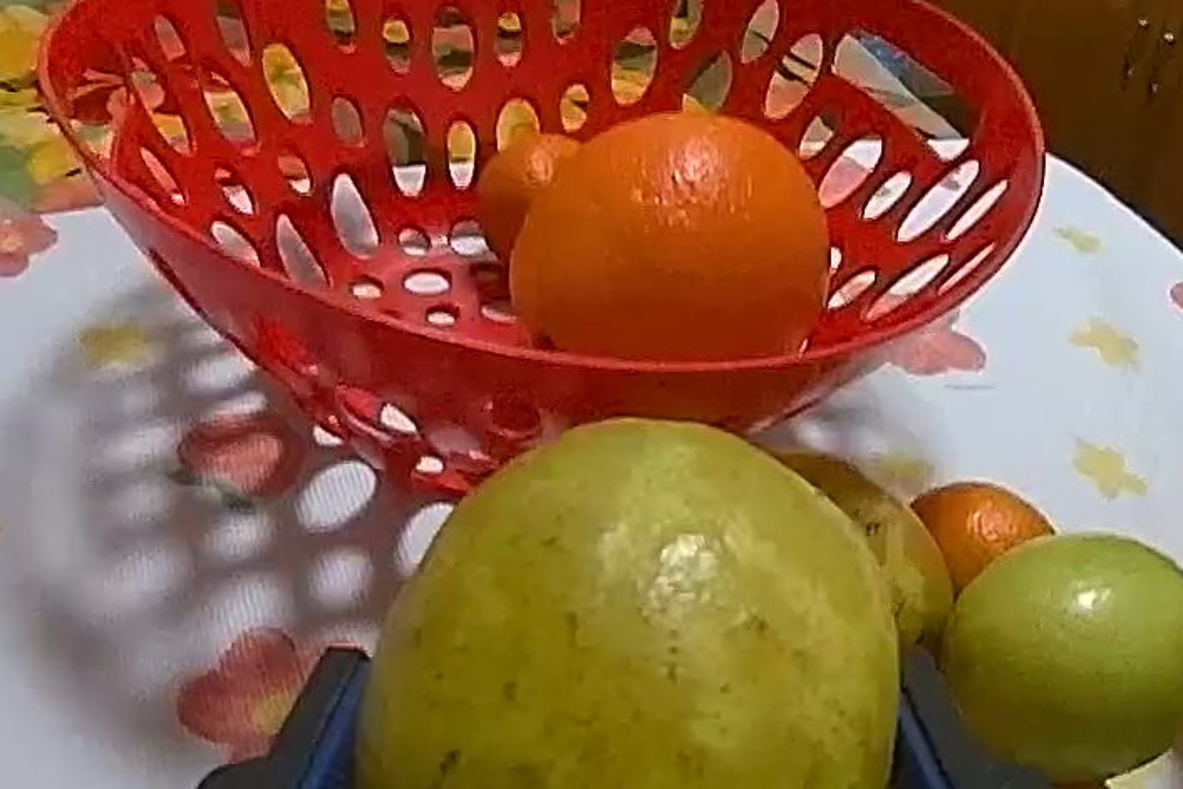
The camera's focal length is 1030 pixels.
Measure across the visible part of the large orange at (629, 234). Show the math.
Actual size: about 8.1 cm
Edge pixels: (513, 234), (828, 234)
Apparent size = 828 - 513 = 315 px
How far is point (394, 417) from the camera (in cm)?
20.3
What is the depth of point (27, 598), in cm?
20.6
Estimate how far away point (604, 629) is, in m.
0.09
